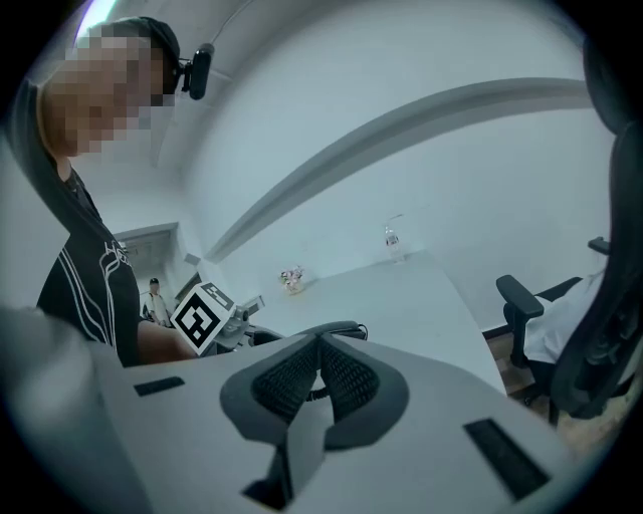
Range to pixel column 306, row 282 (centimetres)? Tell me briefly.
Looks like 116 cm.
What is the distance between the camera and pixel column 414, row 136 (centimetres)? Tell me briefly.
Maybe 61 cm.
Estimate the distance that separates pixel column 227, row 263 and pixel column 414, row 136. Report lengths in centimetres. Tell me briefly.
Around 207 cm.
